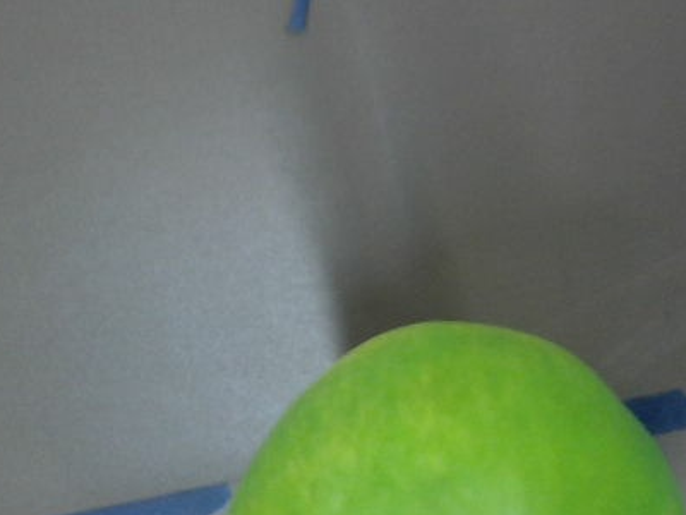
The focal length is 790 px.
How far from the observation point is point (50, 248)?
0.624ft

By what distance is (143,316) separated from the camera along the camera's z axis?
19.0cm

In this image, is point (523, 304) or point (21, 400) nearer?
point (523, 304)

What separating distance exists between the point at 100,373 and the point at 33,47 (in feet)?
0.250

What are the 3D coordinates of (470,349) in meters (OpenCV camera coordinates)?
(0.021, 0.015, 0.131)

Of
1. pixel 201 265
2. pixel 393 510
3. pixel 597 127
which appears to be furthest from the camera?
pixel 201 265

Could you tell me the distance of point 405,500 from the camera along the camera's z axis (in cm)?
11.5

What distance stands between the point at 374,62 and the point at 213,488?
11.1 cm

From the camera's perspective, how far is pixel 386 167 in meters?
0.171

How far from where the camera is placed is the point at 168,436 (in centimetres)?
19.7

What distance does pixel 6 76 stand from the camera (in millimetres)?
181

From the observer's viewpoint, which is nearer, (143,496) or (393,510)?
(393,510)

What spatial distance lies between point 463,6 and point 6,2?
98 mm

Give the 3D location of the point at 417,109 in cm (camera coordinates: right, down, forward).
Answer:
(1.6, -3.1, 16.7)

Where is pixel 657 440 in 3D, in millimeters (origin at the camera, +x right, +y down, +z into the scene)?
(72, 42, 175)

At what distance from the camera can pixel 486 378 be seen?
125 millimetres

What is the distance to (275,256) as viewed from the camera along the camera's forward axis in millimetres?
181

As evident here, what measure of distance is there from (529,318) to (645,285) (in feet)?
0.085

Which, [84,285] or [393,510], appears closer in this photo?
[393,510]

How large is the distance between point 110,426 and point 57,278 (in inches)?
1.53

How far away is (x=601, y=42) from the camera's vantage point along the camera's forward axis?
0.515ft

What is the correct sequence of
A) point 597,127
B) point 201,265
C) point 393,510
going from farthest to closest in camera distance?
point 201,265
point 597,127
point 393,510

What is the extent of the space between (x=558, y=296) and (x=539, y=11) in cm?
5.9
